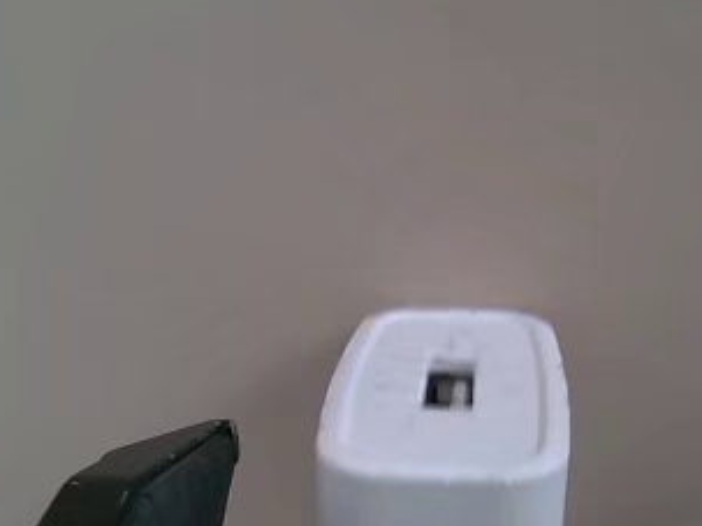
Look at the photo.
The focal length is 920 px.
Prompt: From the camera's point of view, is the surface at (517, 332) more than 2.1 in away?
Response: yes

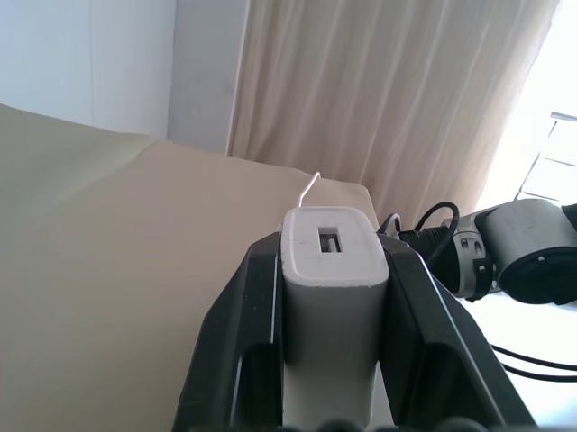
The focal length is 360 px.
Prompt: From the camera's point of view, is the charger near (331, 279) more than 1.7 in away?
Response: yes

